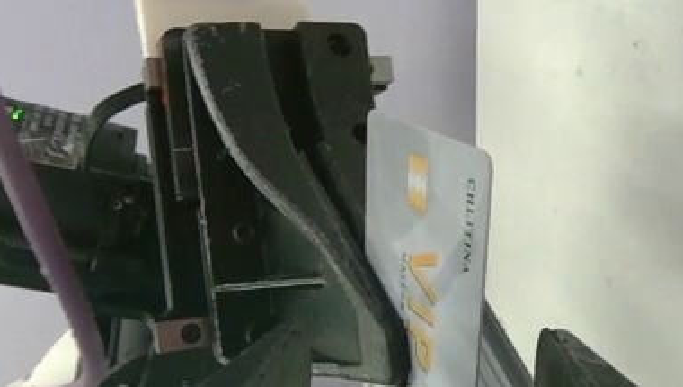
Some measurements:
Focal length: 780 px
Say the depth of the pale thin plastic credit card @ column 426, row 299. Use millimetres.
Around 160 millimetres.
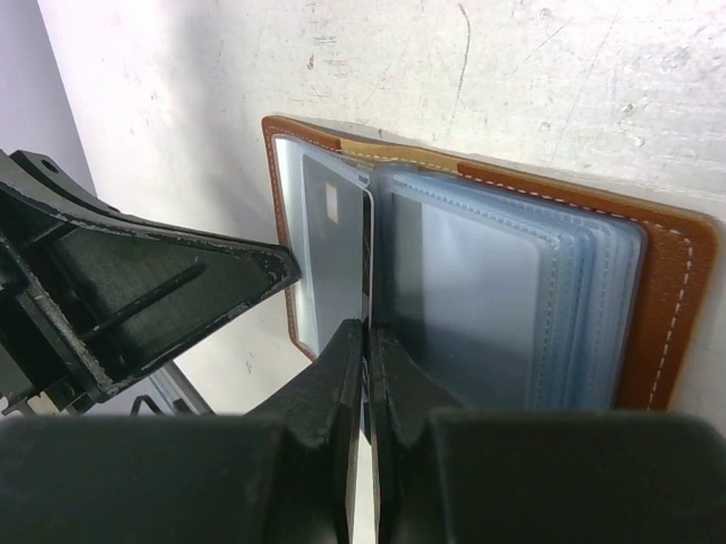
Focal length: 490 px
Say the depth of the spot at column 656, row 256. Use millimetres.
Around 90 millimetres.
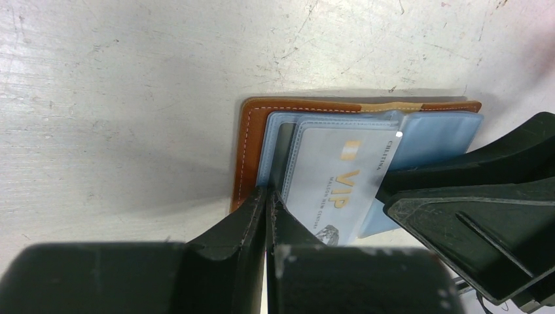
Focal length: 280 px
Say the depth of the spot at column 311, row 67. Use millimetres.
Around 125 millimetres.
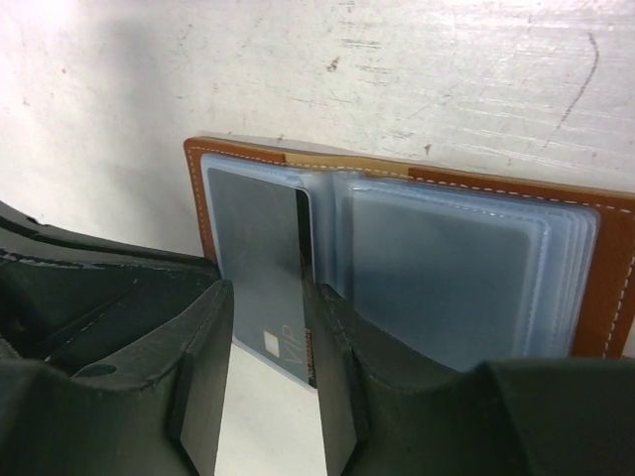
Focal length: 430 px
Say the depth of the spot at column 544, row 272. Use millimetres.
Around 107 millimetres.
